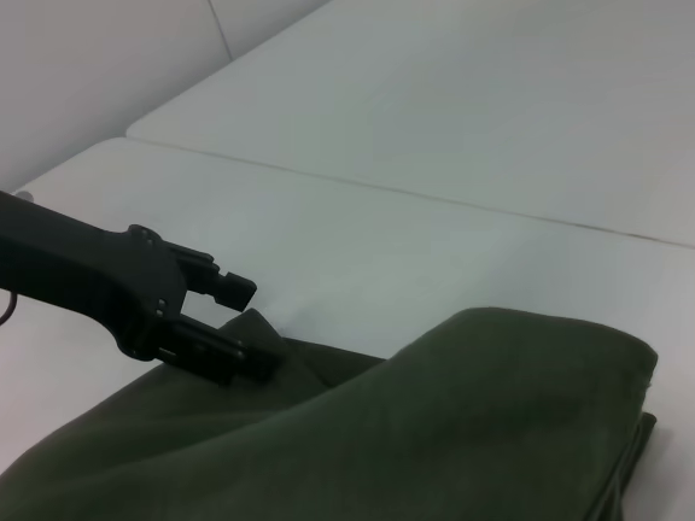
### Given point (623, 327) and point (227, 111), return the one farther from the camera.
point (227, 111)

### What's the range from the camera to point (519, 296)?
approx. 395 mm

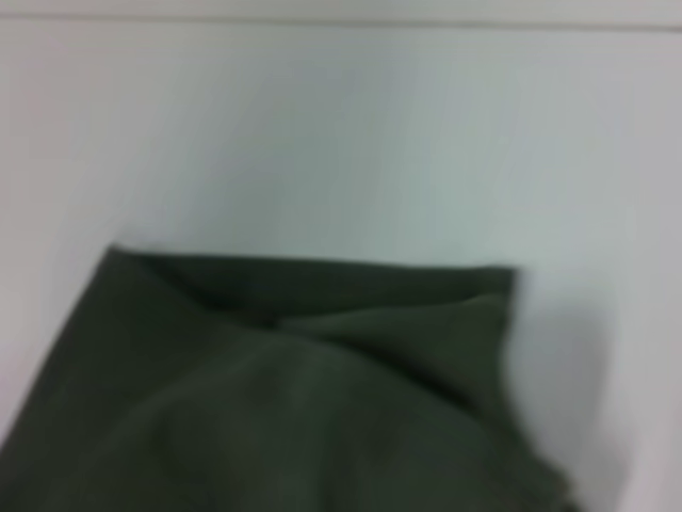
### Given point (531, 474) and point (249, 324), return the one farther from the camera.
point (249, 324)

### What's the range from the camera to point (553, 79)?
approx. 337 mm

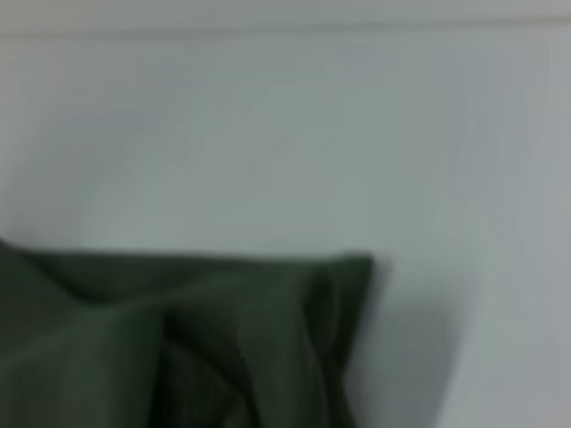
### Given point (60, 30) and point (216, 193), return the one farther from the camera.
point (60, 30)

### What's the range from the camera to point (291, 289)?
approx. 350 mm

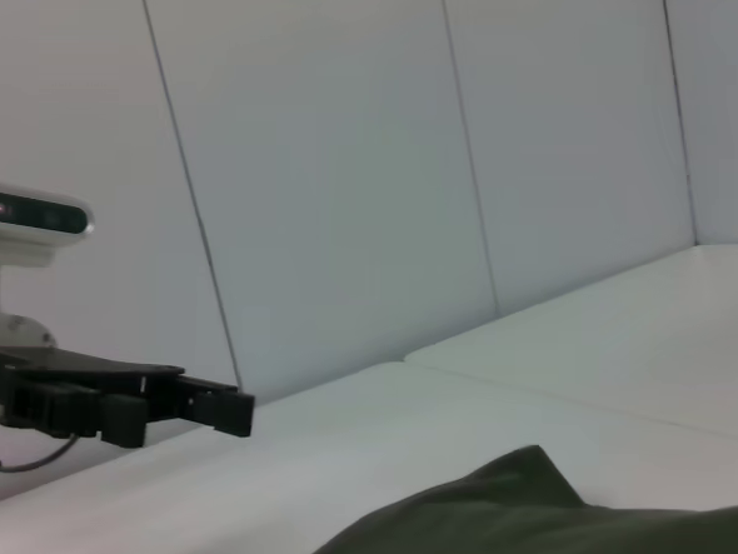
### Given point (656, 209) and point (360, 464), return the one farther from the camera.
point (656, 209)

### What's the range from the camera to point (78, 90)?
approx. 812 mm

